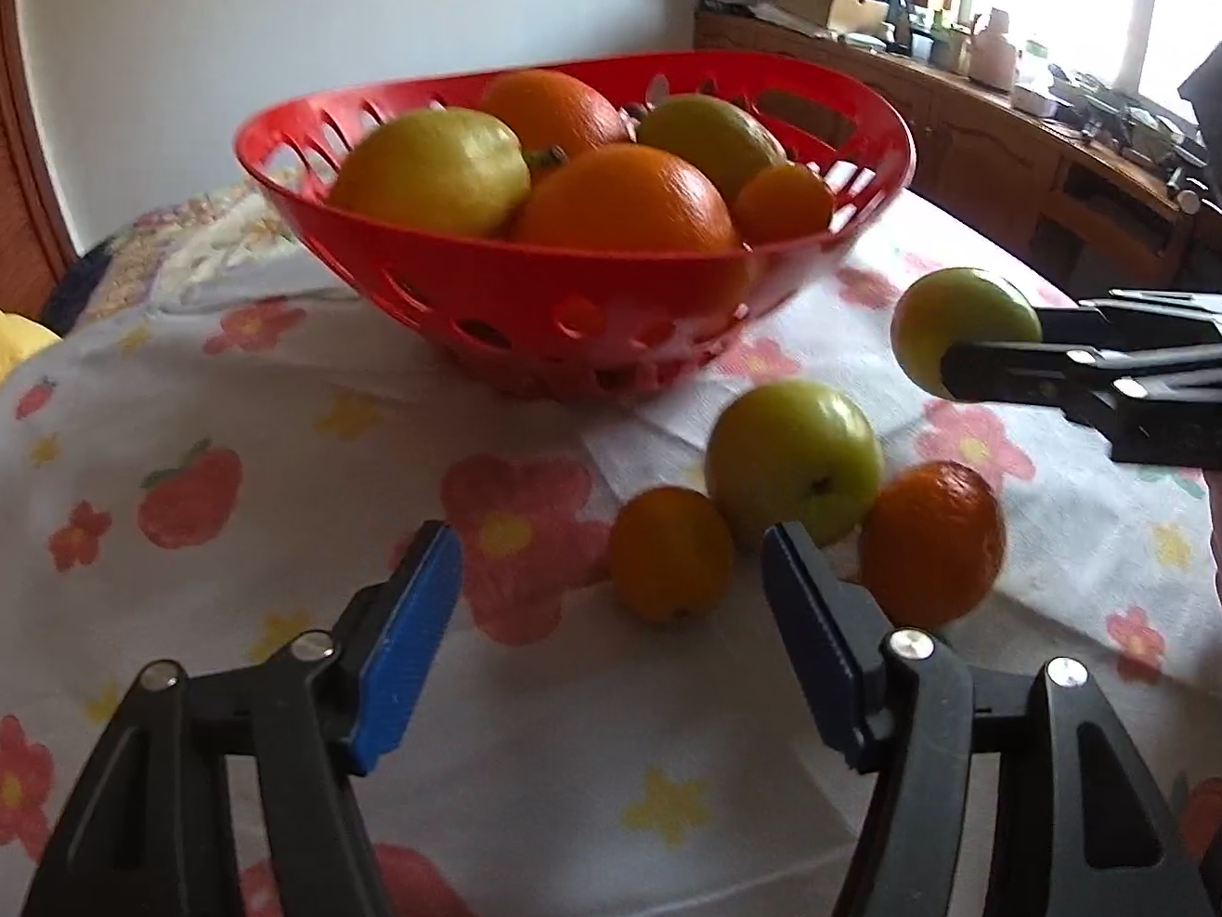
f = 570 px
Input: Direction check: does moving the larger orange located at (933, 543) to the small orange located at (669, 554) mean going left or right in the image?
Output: left
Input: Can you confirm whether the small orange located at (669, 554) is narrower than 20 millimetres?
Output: no
